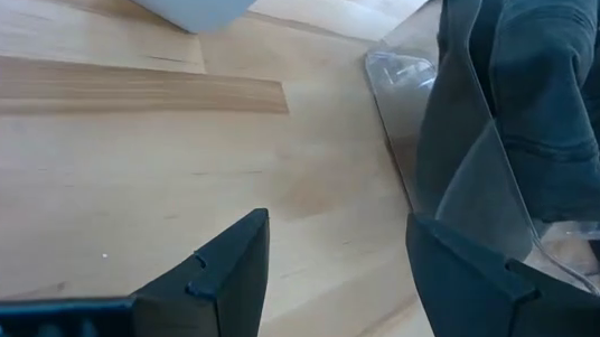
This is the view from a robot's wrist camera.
Input: Order point (3, 225) and point (202, 168) by distance to the camera: which is closest?
Output: point (3, 225)
Input: Order point (460, 283) and point (90, 110) by distance to the camera: which is closest?
Output: point (460, 283)
Input: Order point (511, 112) and point (7, 101) by distance to the camera: which is closest?
Output: point (7, 101)
Input: what is distance of point (563, 50) to the camera
Output: 17.0 centimeters
